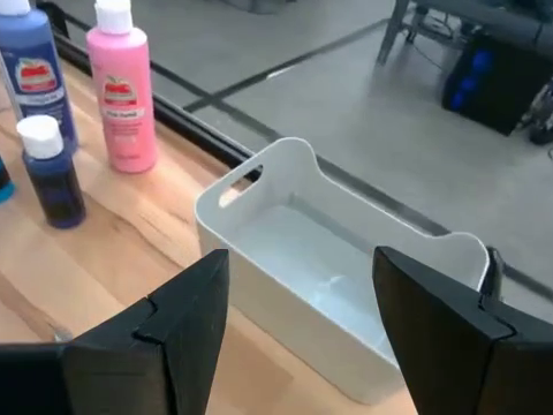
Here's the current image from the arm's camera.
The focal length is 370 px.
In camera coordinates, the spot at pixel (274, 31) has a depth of 287.3 cm.
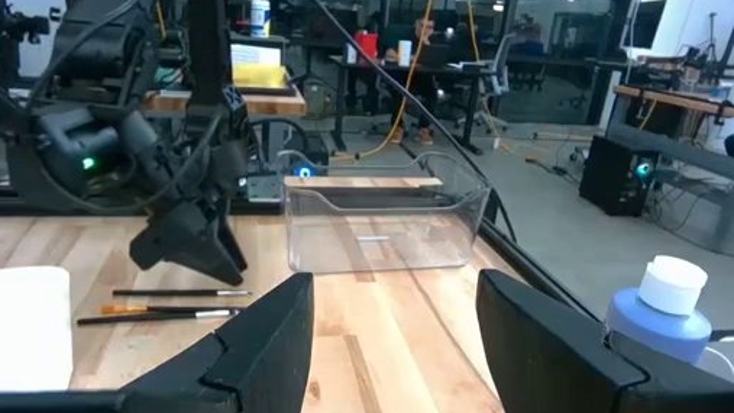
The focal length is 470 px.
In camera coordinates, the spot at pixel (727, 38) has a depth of 339.2 cm.
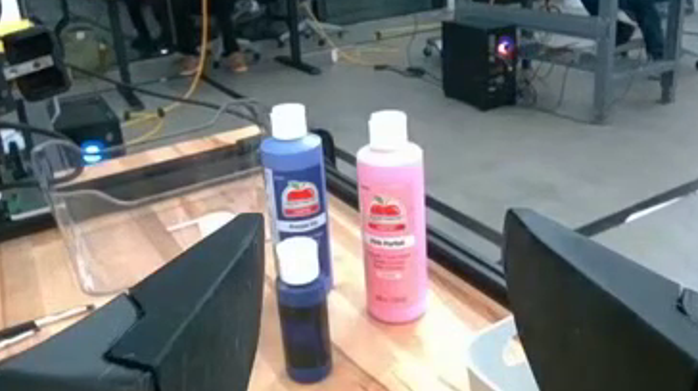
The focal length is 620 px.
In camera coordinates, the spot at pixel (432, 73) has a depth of 441.8 cm.
